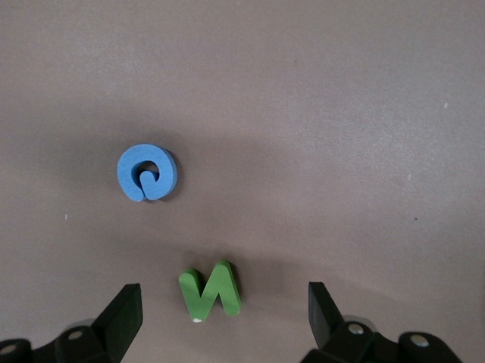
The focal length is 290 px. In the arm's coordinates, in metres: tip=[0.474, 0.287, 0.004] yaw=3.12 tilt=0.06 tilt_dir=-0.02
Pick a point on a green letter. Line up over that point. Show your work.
Green letter: at (221, 283)
Going straight down, the gripper lands at: (225, 286)
Gap right in the picture ≈ -0.002 m
Gap up in the picture ≈ 0.001 m
Picture right, in the arm's axes = (cos(yaw), sin(yaw)) = (cos(3.12), sin(3.12)) = (-1.000, 0.022)
Picture up, in the arm's axes = (-sin(yaw), cos(yaw)) = (-0.022, -1.000)
Move = gap right × picture right + gap up × picture up = -0.002 × (-1.000, 0.022) + 0.001 × (-0.022, -1.000) = (0.002, -0.001) m
New position = tip + move = (0.474, 0.287) + (0.002, -0.001) = (0.476, 0.286) m
Length of the move = √(0.002² + (-0.001)²) = 0.002 m
Lined up before moving (within 0.02 m)? 0.002 < 0.02, so yes
